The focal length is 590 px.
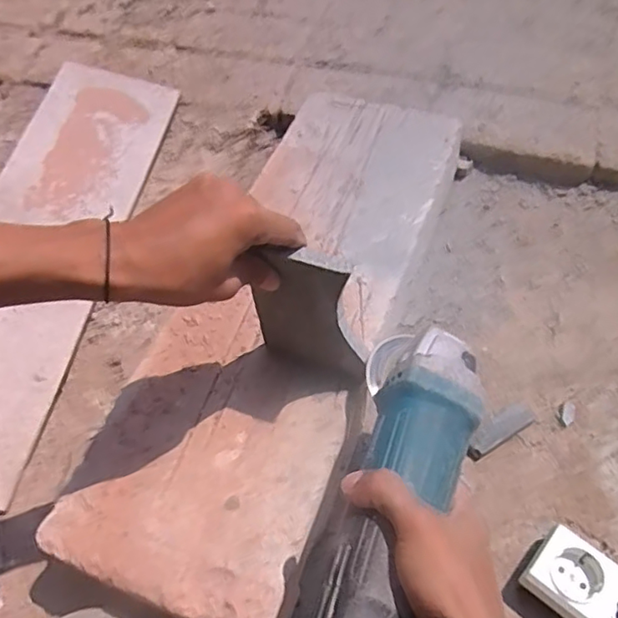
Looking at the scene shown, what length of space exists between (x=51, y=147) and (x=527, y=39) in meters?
0.714

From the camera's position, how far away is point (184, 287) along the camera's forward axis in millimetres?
361

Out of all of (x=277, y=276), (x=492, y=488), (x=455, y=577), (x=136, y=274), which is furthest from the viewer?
(x=492, y=488)

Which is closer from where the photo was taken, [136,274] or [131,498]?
[136,274]

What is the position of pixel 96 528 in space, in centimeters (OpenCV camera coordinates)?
(-16.6, 17.2, 46.5)

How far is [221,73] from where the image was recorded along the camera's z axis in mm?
895

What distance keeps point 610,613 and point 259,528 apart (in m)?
0.279

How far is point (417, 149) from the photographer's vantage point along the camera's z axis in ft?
2.246

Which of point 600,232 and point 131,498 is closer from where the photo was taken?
point 131,498

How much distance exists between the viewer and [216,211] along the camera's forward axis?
0.364 metres

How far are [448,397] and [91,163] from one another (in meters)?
0.597

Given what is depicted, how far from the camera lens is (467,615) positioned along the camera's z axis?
295mm

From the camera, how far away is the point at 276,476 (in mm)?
477

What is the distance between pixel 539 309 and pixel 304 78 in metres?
0.482

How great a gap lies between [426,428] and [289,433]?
0.145 metres

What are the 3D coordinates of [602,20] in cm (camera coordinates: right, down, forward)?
(45.7, -44.9, 92.3)

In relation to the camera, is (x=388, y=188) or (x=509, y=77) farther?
(x=509, y=77)

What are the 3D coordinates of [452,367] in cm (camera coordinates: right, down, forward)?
(9.9, 4.1, 41.1)

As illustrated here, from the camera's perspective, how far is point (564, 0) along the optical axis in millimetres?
954

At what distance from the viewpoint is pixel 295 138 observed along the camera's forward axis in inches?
28.40

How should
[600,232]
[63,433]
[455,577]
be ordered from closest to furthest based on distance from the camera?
1. [455,577]
2. [63,433]
3. [600,232]

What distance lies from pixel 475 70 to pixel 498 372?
470 mm

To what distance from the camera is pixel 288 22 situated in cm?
97.1
